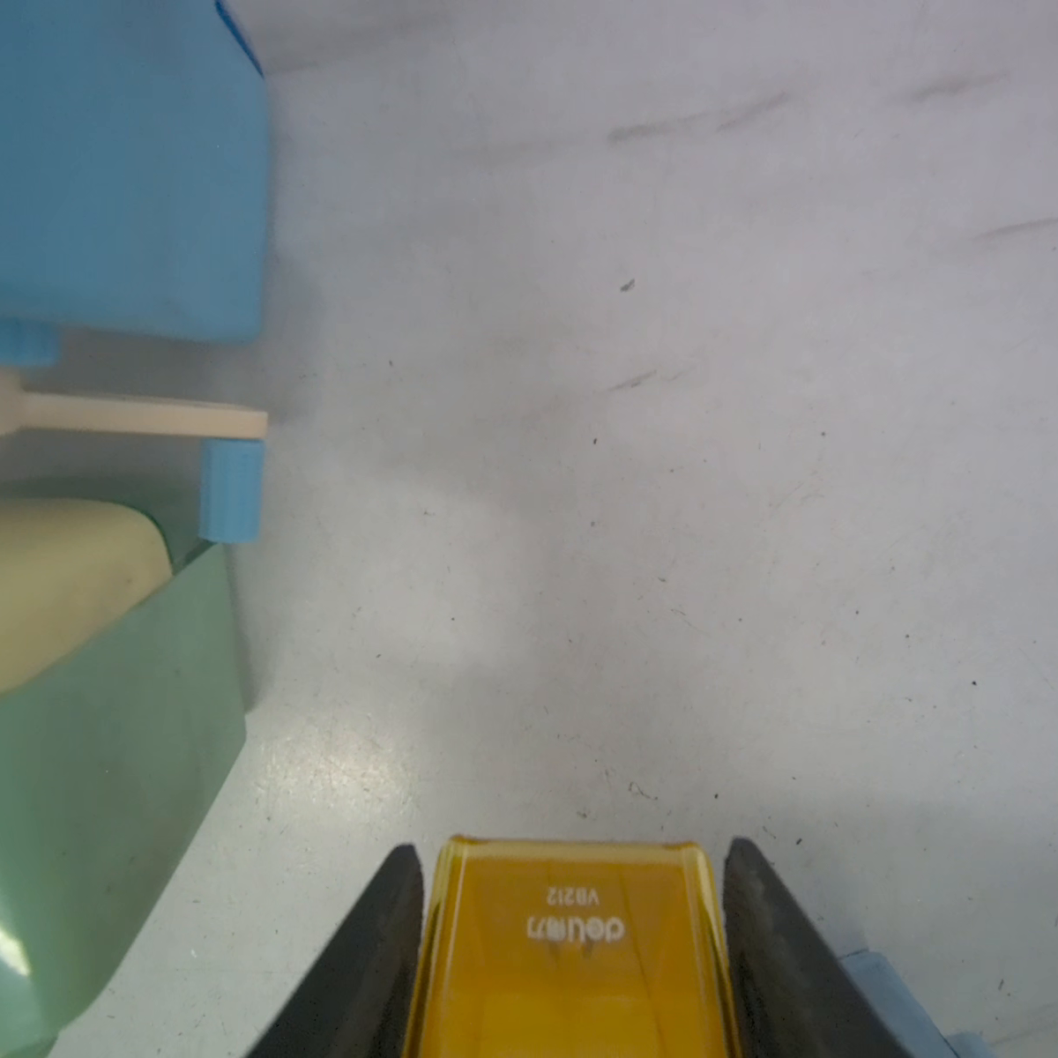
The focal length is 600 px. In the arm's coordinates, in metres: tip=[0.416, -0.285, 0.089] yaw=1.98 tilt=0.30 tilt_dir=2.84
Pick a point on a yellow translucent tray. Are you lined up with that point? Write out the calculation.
Yellow translucent tray: pixel (572, 951)
Where the gripper would land: (551, 868)
Offset right in the image ≈ -0.001 m
Offset up in the image ≈ 0.007 m (measured parallel to the ground, though from here the point appears below the landing spot)
Image right, in the arm's axes = (cos(yaw), sin(yaw)) = (cos(1.98), sin(1.98)) = (-0.398, 0.917)
Image up, in the arm's axes = (-sin(yaw), cos(yaw)) = (-0.917, -0.398)
Move = offset right × image right + offset up × image up = -0.001 × (-0.398, 0.917) + 0.007 × (-0.917, -0.398) = (-0.006, -0.004) m
New position = tip + move = (0.416, -0.285) + (-0.006, -0.004) = (0.410, -0.289) m
Distance to move = √((-0.006)² + (-0.004)²) = 0.007 m
Lined up (within 0.02 m)? 0.007 < 0.02, so yes
